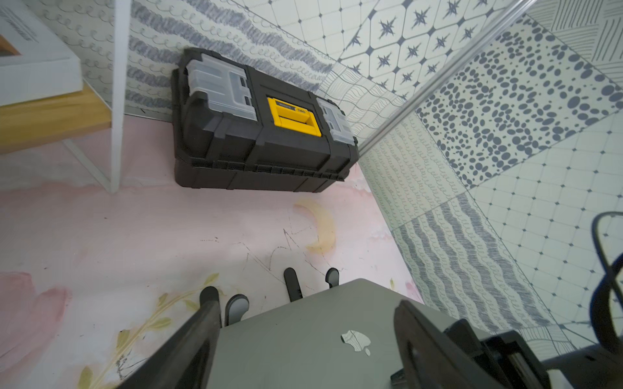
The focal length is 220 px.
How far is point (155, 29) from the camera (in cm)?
37.3
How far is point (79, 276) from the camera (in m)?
0.296
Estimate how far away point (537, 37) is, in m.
0.560
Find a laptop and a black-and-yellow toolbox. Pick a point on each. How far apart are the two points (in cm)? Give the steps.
Laptop: pixel (323, 342), depth ≈ 23.8 cm
Black-and-yellow toolbox: pixel (264, 136), depth ≈ 38.7 cm
Offset in the image plane ≈ 26.0 cm
Depth offset = 38.7 - 23.8 = 14.9 cm
Distance = sqrt(offset in the image plane^2 + depth offset^2) = sqrt(26.0^2 + 14.9^2) = 30.0 cm
